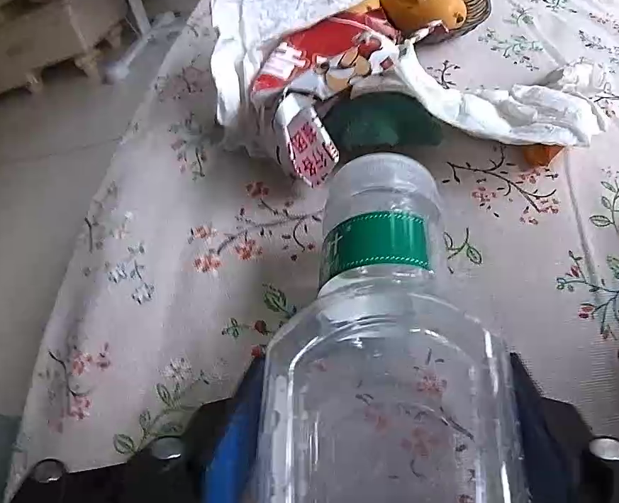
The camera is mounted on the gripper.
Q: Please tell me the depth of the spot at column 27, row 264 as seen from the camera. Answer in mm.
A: 821 mm.
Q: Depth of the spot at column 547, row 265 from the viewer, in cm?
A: 15.4 cm.
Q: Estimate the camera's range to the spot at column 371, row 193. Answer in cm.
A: 12.9 cm.
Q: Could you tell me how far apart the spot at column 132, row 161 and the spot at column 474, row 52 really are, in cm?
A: 22.4 cm.
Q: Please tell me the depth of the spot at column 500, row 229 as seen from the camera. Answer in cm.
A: 16.8 cm.
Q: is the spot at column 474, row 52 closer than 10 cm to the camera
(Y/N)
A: N.
